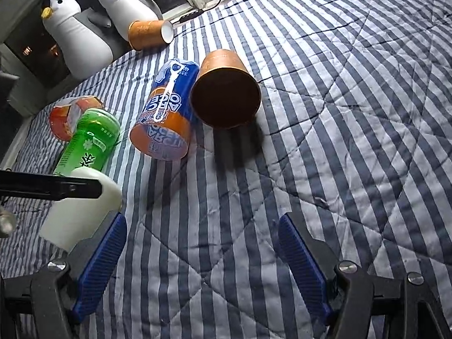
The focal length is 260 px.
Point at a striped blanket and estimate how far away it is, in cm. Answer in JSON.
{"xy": [386, 60], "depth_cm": 22.4}
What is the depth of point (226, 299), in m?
0.177
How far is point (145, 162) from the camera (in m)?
0.323
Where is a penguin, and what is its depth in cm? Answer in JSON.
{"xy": [75, 32], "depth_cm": 57.7}
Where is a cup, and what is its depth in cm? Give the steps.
Location: (226, 97)
Opposite edges: (197, 79), (260, 103)
Size in pixels = sqrt((260 - 197)^2 + (103 - 79)^2) = 67 px
Actual size ≈ 7.1 cm
Depth = focal length * actual size / size in pixels = 260 * 7.1 / 67 = 27.6 cm
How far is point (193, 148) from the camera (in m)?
0.294
